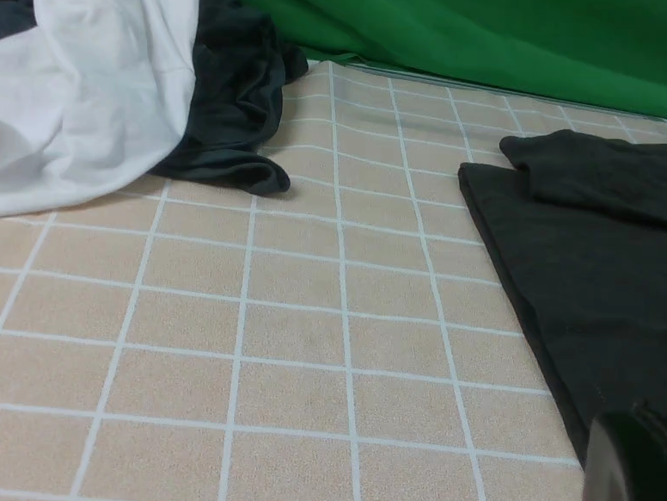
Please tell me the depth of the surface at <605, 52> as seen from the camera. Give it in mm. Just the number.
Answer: 626
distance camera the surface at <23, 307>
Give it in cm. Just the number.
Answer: 33
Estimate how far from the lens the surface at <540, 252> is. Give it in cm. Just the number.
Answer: 43
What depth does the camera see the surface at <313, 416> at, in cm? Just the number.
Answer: 30
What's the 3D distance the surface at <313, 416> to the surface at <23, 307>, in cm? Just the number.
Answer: 13
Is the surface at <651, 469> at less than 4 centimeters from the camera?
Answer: no
